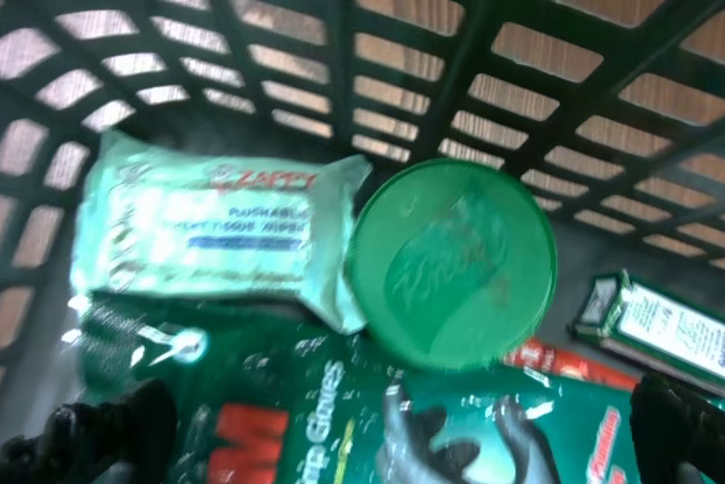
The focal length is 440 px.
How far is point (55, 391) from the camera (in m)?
0.20
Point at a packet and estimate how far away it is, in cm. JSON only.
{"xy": [205, 227], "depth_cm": 18.4}
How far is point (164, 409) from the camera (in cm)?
8.8
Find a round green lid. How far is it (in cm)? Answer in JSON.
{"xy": [453, 259], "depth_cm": 13.9}
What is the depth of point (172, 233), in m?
0.18
